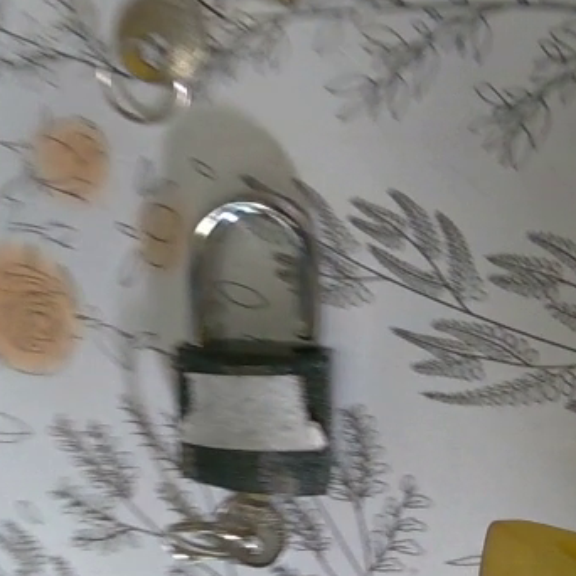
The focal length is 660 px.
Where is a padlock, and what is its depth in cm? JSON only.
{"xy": [256, 408], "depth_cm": 12.7}
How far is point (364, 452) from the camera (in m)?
0.13
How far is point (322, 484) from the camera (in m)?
0.13
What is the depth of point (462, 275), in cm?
12.1
